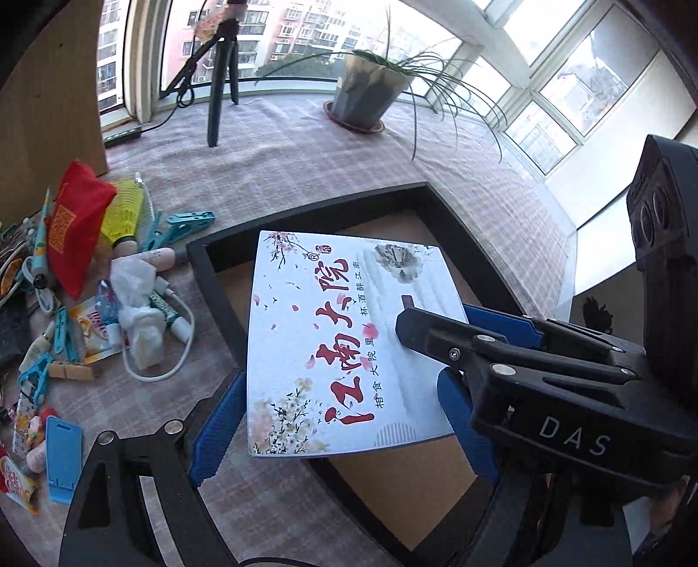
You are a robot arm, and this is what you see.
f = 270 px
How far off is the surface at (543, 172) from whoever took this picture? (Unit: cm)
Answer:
108.5 cm
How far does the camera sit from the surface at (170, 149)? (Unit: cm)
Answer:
27.1 cm
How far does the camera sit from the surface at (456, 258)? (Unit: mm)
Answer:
356 mm
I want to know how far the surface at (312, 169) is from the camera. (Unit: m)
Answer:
0.343 m
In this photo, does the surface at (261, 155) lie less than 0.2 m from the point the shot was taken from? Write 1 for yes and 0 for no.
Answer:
0
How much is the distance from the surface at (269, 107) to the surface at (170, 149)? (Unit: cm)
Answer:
21.0 cm
